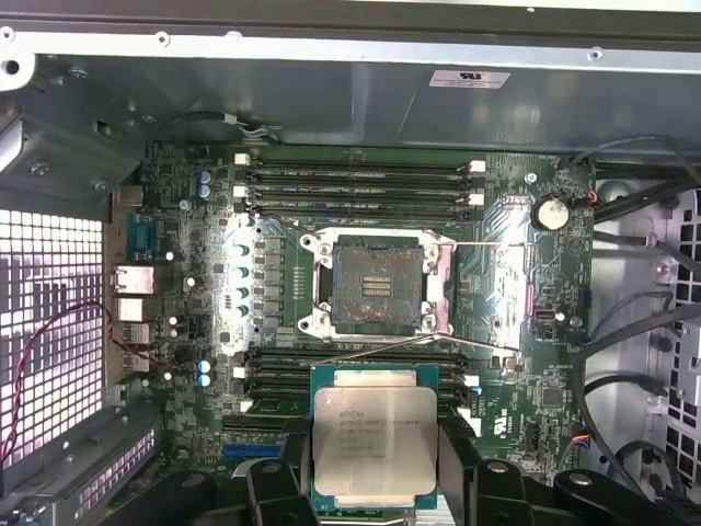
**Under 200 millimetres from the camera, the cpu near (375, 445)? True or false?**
True

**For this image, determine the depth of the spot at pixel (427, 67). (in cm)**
Around 14.4 centimetres

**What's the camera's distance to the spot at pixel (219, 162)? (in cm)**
Around 28.9 centimetres

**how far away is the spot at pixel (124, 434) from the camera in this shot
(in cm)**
Around 25.3 centimetres

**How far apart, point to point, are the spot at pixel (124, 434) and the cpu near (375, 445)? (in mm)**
Around 182 millimetres

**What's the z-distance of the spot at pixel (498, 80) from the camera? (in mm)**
Around 175 millimetres

